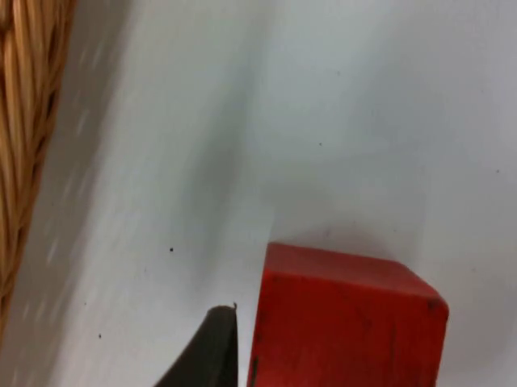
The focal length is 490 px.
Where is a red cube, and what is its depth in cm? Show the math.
Location: (348, 323)
Opposite edges: (257, 314), (443, 341)
Size in the image = √((443 - 257)² + (341 - 314)²) = 188 px
Actual size ≈ 4.9 cm
Distance = focal length × actual size / size in the image = 490 × 4.9 / 188 = 12.8 cm
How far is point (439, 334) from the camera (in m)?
0.129
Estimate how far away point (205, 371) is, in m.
0.087
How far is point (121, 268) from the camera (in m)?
0.184
